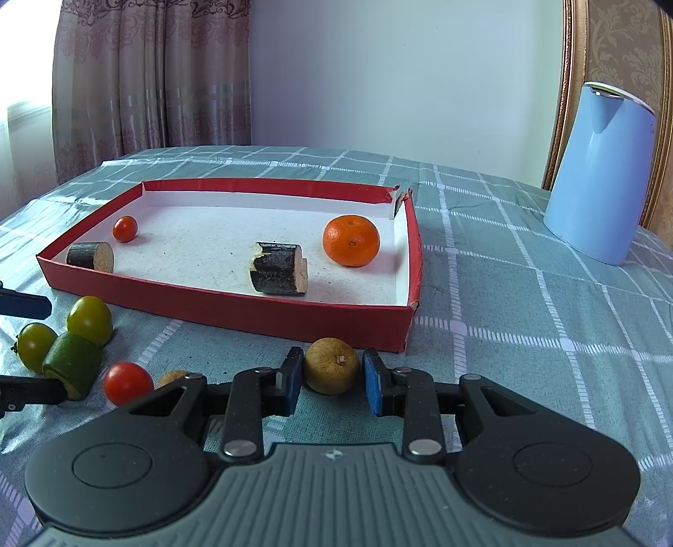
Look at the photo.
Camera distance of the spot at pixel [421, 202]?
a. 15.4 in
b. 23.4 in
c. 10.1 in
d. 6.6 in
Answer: a
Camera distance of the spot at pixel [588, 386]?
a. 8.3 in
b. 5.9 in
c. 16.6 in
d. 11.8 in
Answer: b
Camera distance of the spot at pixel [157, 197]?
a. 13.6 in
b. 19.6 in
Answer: a
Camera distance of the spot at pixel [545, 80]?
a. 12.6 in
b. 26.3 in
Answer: b
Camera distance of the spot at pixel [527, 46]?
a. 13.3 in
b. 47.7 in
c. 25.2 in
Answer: c
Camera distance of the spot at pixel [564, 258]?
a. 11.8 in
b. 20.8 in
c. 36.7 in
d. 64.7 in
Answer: a
